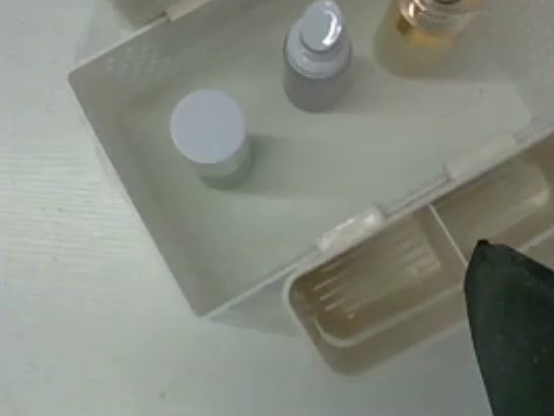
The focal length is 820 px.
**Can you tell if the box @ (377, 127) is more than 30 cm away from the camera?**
Yes.

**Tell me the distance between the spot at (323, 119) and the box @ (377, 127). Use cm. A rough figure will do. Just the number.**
3

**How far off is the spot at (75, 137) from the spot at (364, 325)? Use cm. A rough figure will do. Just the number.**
19

